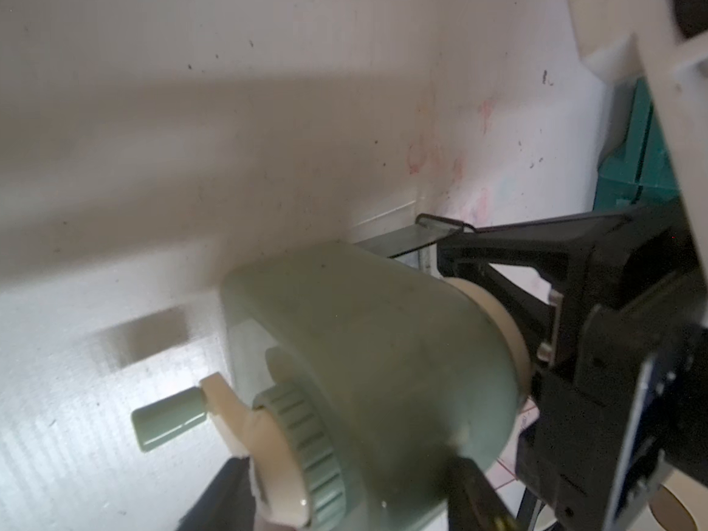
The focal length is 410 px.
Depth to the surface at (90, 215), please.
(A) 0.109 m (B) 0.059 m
(A) 0.109 m

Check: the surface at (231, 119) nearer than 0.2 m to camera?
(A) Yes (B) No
(A) Yes

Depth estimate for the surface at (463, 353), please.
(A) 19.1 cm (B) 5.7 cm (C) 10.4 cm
(C) 10.4 cm

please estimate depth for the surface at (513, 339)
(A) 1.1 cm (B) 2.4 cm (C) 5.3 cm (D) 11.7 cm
(D) 11.7 cm

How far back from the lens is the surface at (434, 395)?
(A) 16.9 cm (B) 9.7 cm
(B) 9.7 cm

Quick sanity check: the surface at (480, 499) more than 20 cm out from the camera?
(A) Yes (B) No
(B) No

